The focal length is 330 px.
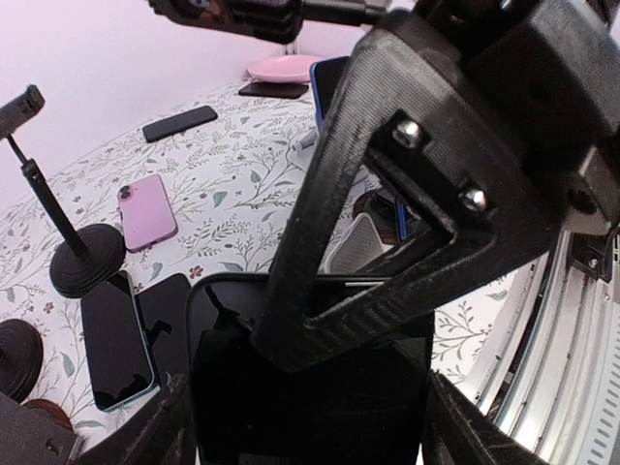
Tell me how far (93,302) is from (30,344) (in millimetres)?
93

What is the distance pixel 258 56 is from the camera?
30.05 inches

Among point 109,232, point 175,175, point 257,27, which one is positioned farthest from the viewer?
point 175,175

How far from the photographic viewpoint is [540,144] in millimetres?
58

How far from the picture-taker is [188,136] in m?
0.55

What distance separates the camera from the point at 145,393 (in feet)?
0.77

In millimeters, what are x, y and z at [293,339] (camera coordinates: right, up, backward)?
(-4, -28, -81)

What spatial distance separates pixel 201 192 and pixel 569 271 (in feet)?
1.59

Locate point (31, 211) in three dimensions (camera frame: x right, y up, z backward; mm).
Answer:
(-476, 28, -434)

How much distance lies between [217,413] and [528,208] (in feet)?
0.34

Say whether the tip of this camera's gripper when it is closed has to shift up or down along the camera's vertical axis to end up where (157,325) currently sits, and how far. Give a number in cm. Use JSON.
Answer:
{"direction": "down", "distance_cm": 4.1}

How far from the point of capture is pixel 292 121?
1.866ft

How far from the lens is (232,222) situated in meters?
0.39

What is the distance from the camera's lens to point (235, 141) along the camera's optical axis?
1.729 ft

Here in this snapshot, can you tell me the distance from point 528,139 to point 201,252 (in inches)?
13.57

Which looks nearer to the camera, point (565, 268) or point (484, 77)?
point (484, 77)

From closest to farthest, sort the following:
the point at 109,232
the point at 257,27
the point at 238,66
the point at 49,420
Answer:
the point at 257,27 → the point at 49,420 → the point at 109,232 → the point at 238,66

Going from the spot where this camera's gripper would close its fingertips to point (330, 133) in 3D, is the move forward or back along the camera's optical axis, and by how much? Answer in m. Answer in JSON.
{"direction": "back", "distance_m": 0.027}

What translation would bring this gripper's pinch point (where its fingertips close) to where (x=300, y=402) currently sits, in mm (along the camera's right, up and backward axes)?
(-2, 0, 4)

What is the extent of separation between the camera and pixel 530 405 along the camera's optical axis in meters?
0.21

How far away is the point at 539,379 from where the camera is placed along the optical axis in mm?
227

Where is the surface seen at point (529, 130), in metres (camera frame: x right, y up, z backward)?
(0.048, 0.021, -0.058)

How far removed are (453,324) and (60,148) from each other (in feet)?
2.27

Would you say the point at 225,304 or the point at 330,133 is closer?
the point at 330,133

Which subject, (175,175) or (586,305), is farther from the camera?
(175,175)

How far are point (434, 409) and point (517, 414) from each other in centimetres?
22.0

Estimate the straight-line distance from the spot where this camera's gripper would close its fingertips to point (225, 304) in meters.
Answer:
0.04
